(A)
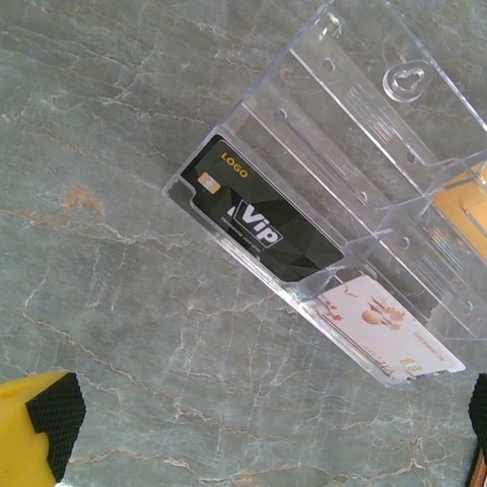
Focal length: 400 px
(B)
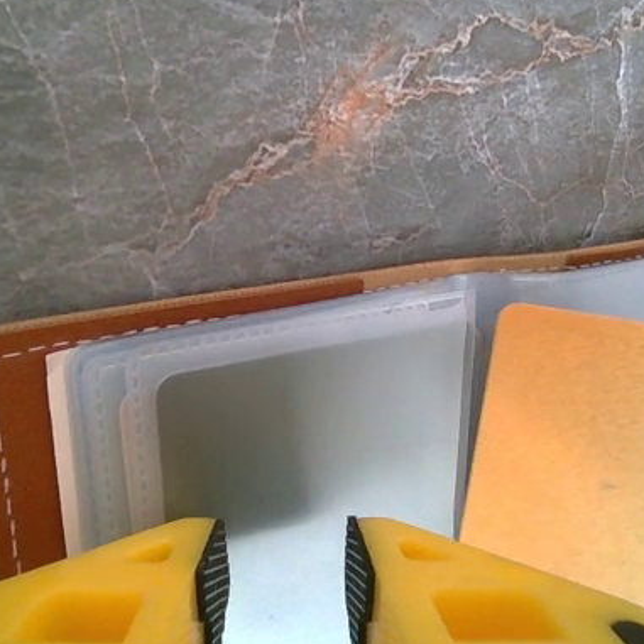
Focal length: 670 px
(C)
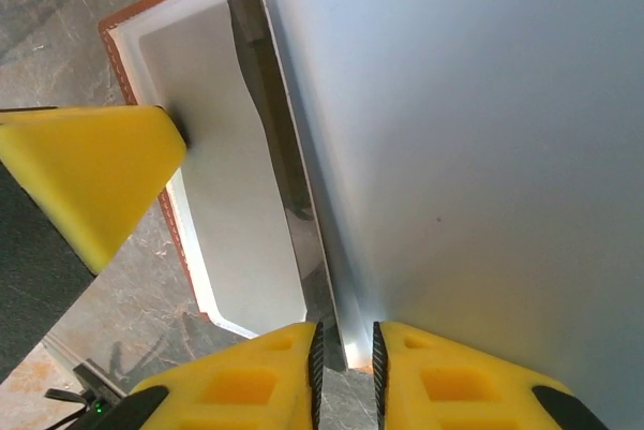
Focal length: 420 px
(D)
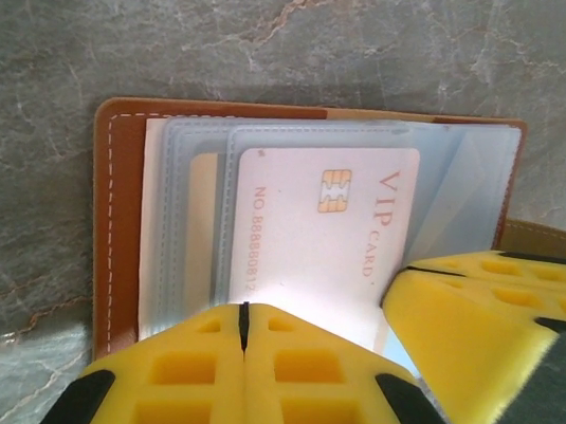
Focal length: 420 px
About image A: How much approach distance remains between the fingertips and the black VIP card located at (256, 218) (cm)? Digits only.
12.4
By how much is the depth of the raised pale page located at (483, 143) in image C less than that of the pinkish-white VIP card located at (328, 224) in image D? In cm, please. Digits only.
4.1
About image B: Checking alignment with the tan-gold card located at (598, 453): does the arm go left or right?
right
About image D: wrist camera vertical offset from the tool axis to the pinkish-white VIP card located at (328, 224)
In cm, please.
up 1.2
